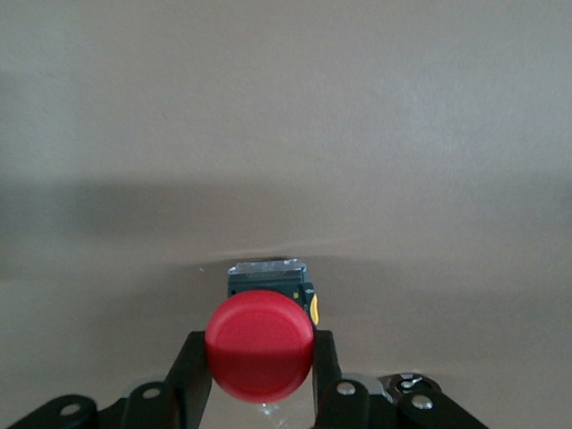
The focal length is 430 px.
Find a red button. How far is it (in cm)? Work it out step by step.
Location: (260, 332)
Edge pixels: (259, 290), (259, 402)
Span in pixels = 402 - 290 = 112 px
True span ~ 4.1 cm
Depth = focal length * true span / span in pixels = 430 * 4.1 / 112 = 15.7 cm
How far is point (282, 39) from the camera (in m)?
0.231
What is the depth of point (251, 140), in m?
0.235
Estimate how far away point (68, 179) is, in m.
0.234
